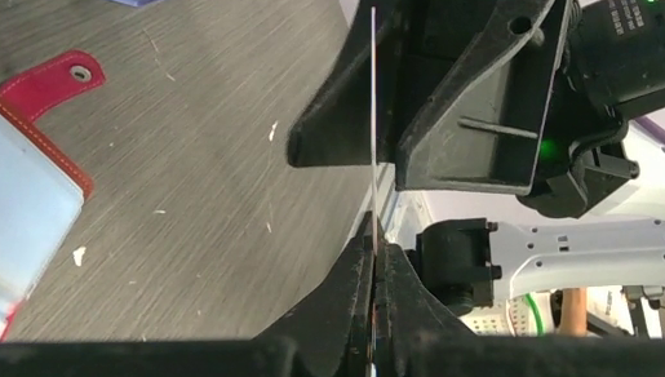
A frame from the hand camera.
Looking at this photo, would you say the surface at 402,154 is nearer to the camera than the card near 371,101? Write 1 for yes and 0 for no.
1

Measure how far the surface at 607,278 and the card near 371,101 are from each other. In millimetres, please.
~367 mm.

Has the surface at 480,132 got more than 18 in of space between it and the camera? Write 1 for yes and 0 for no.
0

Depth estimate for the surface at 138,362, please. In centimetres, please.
~3.4 cm.

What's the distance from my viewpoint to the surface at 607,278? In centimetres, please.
~47.6 cm.

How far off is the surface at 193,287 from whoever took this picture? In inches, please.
~14.6 in.

